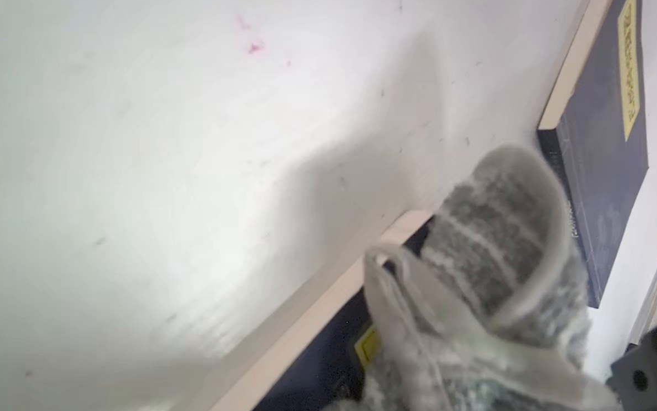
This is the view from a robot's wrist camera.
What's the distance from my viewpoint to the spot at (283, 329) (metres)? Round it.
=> 0.10
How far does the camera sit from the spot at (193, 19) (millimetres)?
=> 75
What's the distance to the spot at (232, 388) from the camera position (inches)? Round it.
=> 3
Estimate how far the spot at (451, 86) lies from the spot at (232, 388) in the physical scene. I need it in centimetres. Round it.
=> 12
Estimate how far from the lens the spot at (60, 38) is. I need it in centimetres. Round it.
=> 6
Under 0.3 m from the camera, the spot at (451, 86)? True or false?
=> true
